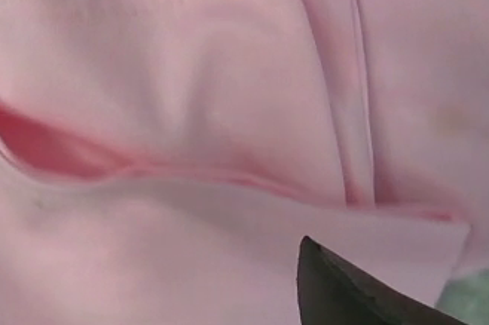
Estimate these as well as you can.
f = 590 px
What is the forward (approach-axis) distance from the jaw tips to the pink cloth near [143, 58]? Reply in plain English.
The forward offset of the pink cloth near [143, 58] from the gripper's fingertips along the gripper's axis is 0.067 meters.
